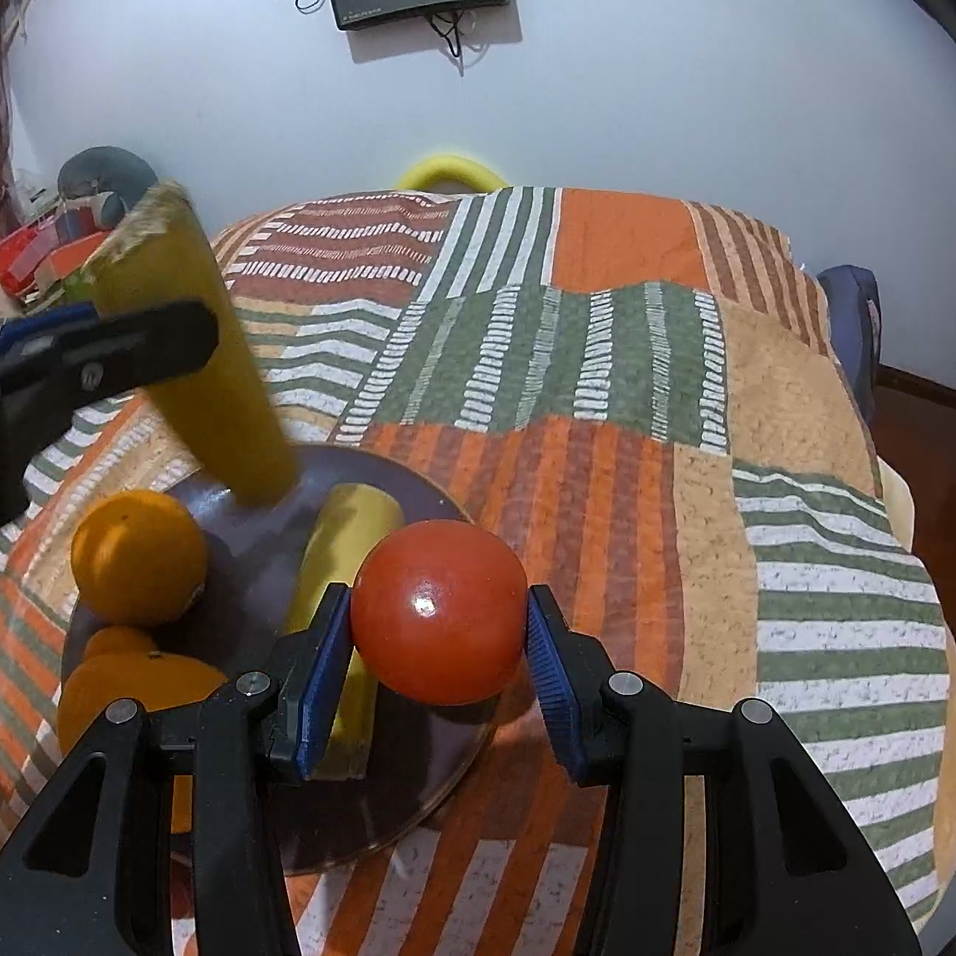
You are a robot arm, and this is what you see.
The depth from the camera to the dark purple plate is 4 inches.
